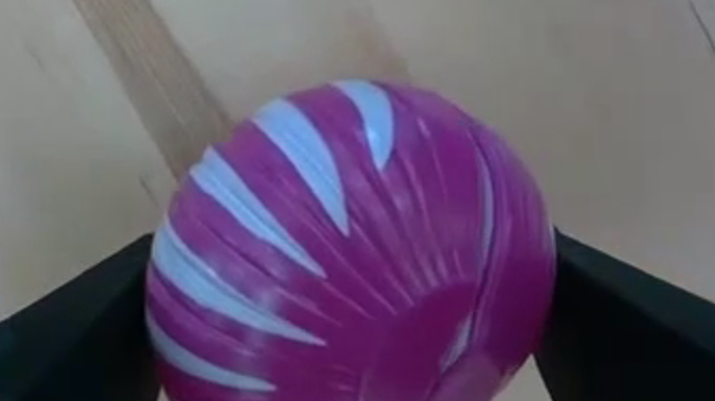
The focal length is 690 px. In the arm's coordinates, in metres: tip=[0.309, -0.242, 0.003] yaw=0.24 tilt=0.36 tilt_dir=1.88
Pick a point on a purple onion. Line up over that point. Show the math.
Purple onion: at (349, 279)
Going straight down, the gripper lands at: (341, 260)
Offset right in the image ≈ -0.001 m
Offset up in the image ≈ 0.003 m
Image right, in the arm's axes = (cos(yaw), sin(yaw)) = (cos(0.24), sin(0.24)) = (0.971, 0.238)
Image up, in the arm's axes = (-sin(yaw), cos(yaw)) = (-0.238, 0.971)
Move = offset right × image right + offset up × image up = -0.001 × (0.971, 0.238) + 0.003 × (-0.238, 0.971) = (-0.002, 0.003) m
New position = tip + move = (0.309, -0.242) + (-0.002, 0.003) = (0.307, -0.239) m
Length of the move = √((-0.002)² + 0.003²) = 0.004 m
Lined up before the move (within 0.02 m)? 0.004 < 0.02, so yes
